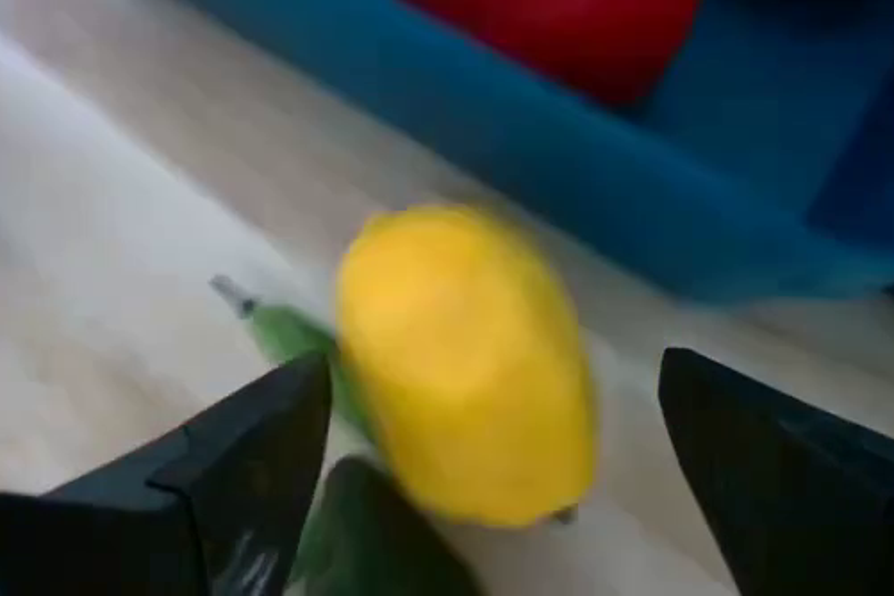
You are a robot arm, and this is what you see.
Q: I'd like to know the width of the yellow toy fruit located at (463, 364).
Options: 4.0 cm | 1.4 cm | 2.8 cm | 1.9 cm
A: 4.0 cm
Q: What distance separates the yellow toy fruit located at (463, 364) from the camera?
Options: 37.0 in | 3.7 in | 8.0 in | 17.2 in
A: 3.7 in
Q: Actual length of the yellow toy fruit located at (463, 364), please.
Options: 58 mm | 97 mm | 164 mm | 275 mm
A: 58 mm
